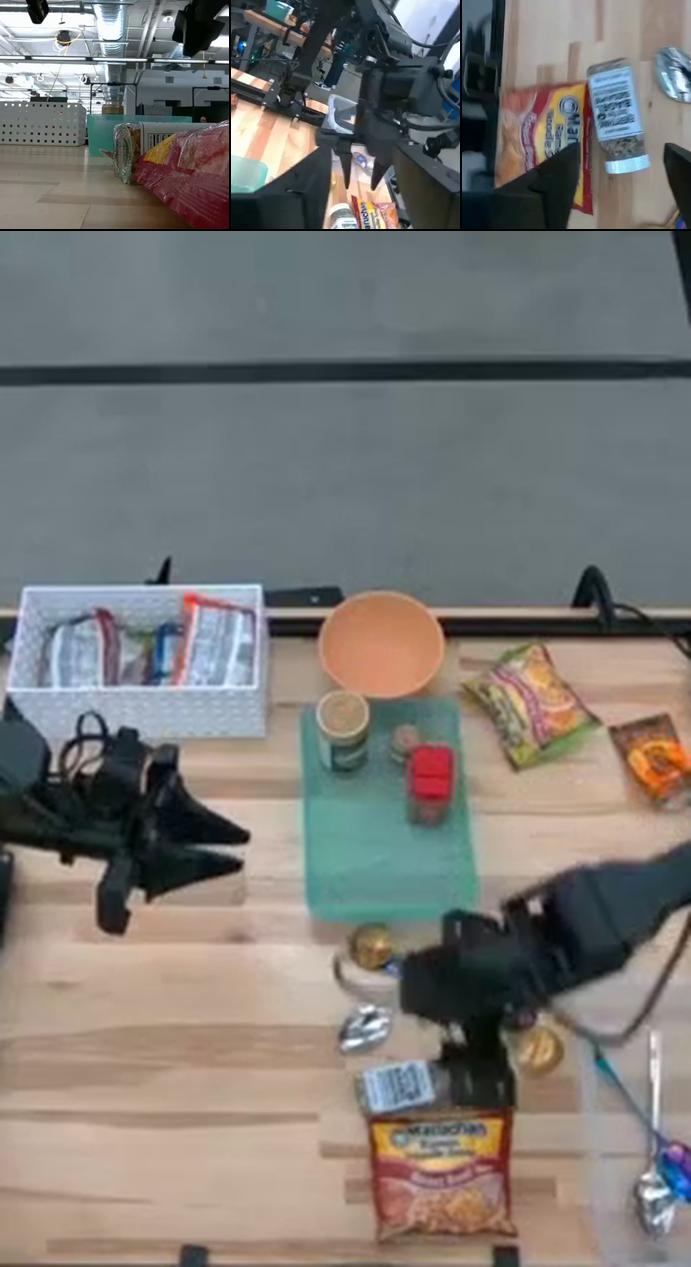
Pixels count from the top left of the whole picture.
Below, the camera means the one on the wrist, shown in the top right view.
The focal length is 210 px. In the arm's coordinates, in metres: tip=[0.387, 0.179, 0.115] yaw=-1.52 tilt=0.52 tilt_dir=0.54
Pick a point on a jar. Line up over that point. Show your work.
Jar: at (616, 121)
Going straight down, the gripper lands at: (639, 144)
Offset right in the picture ≈ -0.021 m
Offset up in the picture ≈ 0.022 m
Picture right, in the arm's axes = (cos(yaw), sin(yaw)) = (cos(-1.52), sin(-1.52)) = (0.051, -0.999)
Picture up, in the arm's axes = (-sin(yaw), cos(yaw)) = (0.999, 0.051)
Move = offset right × picture right + offset up × picture up = -0.021 × (0.051, -0.999) + 0.022 × (0.999, 0.051) = (0.021, 0.022) m
Goal = tip + move = (0.387, 0.179) + (0.021, 0.022) = (0.408, 0.201) m
Distance to move = √(0.021² + 0.022²) = 0.030 m
Lined up to begin with (within 0.02 m)? 0.030 ≥ 0.02, so no
